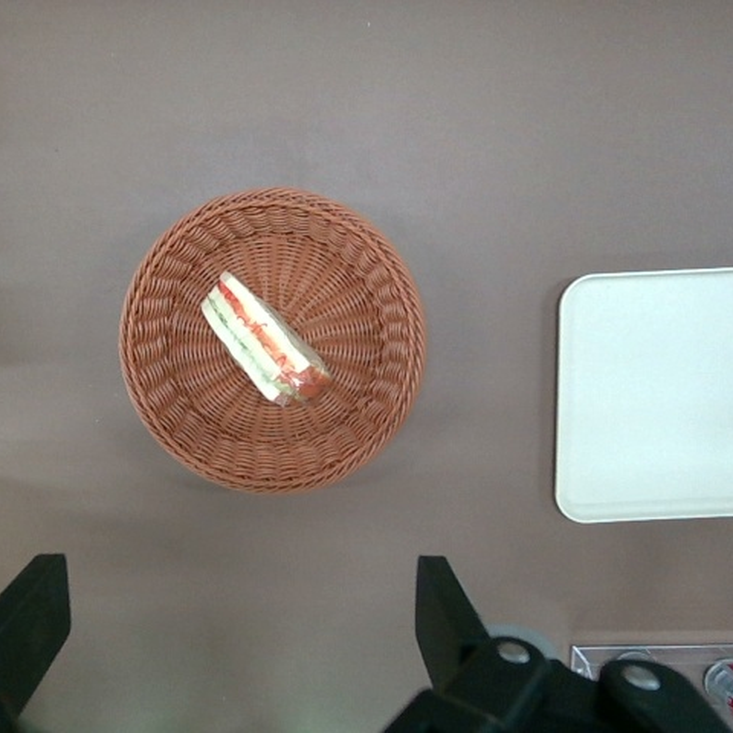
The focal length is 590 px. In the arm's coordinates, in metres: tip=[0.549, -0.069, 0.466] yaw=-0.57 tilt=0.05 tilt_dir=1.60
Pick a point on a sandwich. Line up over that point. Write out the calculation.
Sandwich: pixel (264, 338)
Where the gripper would land: (286, 387)
Gap right in the image ≈ -0.020 m
Gap up in the image ≈ 0.040 m
Image right, in the arm's axes = (cos(yaw), sin(yaw)) = (cos(-0.57), sin(-0.57)) = (0.842, -0.540)
Image up, in the arm's axes = (-sin(yaw), cos(yaw)) = (0.540, 0.842)
Move = gap right * image right + gap up * image up = -0.020 * (0.842, -0.540) + 0.040 * (0.540, 0.842) = (0.005, 0.044) m
Target = tip + move = (0.549, -0.069) + (0.005, 0.044) = (0.554, -0.025) m
Length of the move = sqrt(0.005^2 + 0.044^2) = 0.044 m
Lined up before moving (within 0.02 m)? 0.044 >= 0.02, so no
